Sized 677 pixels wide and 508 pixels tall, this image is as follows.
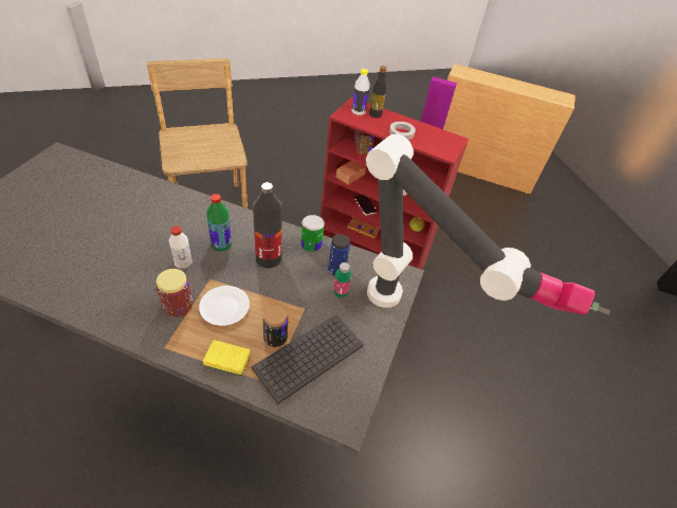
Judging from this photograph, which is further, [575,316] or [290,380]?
[575,316]

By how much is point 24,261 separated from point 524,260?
1464 millimetres

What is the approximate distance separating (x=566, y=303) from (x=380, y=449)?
1.270 metres

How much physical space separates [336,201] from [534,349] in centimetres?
129.9

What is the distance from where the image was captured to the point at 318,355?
51.89 inches

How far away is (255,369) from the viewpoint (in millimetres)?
1270

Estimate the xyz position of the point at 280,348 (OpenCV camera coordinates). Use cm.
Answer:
(-16.4, 26.9, 132.3)

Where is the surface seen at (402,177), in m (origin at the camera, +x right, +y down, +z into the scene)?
(0.156, -0.187, 1.131)

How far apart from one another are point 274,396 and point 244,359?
133 millimetres

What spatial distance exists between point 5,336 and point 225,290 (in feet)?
4.752

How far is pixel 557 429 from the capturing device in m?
2.137

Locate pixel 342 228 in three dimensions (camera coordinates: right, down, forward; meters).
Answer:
(0.021, -0.147, 2.640)

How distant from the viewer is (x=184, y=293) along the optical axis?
132.4cm

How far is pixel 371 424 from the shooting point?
206.5cm

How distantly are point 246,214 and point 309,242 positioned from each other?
29.2 cm

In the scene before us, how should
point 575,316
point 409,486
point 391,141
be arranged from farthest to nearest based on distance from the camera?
1. point 575,316
2. point 409,486
3. point 391,141

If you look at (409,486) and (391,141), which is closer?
(391,141)

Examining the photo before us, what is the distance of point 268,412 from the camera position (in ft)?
3.966

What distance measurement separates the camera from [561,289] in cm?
104.0

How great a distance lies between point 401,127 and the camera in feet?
6.974

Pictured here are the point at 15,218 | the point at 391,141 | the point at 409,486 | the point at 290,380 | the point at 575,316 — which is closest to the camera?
the point at 391,141

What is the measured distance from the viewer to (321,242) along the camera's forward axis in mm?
1599
